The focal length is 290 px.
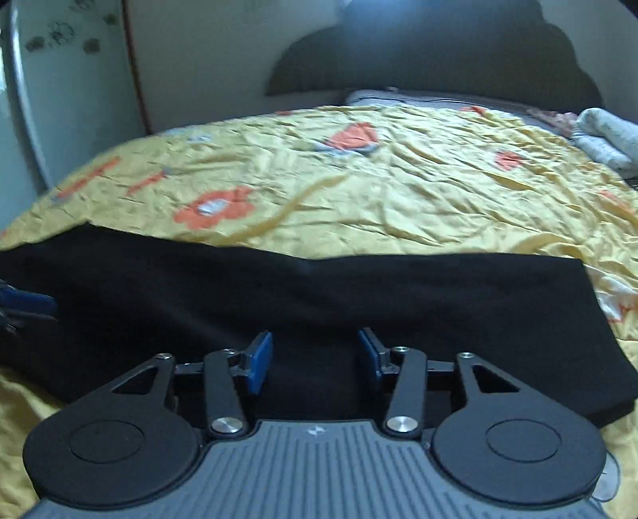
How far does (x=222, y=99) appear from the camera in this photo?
1.332 meters

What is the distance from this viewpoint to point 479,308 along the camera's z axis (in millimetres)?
165

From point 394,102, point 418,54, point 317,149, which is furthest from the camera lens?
point 418,54

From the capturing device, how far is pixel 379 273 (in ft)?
0.646

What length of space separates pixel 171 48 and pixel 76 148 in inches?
28.49

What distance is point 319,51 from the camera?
1141 millimetres

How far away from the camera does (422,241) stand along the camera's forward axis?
238 mm

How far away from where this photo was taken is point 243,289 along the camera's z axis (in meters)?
0.201

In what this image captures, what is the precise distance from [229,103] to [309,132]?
1101 millimetres

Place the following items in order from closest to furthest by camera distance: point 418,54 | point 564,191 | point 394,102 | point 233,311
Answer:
point 233,311 < point 564,191 < point 394,102 < point 418,54

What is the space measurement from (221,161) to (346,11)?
1.179 m

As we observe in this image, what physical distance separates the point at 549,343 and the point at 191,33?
5.704 feet

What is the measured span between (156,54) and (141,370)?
1.770 meters

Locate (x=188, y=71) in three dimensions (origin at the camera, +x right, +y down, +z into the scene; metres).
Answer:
(-0.665, -1.026, 1.223)

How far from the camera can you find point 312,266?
211 millimetres

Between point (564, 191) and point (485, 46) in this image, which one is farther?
point (485, 46)

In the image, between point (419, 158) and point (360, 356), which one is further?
point (419, 158)

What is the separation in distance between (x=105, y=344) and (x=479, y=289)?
0.262 m

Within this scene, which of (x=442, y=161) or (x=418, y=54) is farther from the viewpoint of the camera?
(x=418, y=54)

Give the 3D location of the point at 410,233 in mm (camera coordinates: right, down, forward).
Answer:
(81, -28, 244)

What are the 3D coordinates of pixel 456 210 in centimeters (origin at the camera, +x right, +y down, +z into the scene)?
(14.0, -5.6, 26.9)

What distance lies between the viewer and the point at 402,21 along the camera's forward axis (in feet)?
3.254

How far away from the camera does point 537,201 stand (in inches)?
10.72
